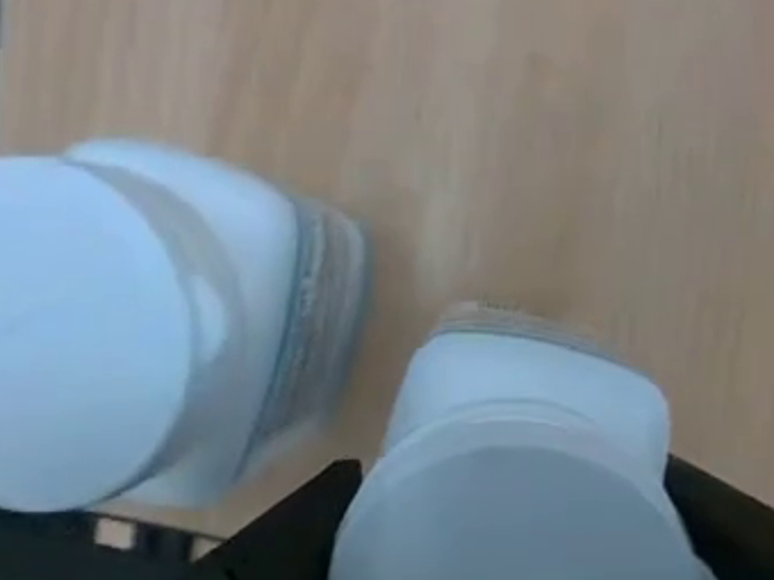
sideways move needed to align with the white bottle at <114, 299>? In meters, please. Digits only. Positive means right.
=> -0.042
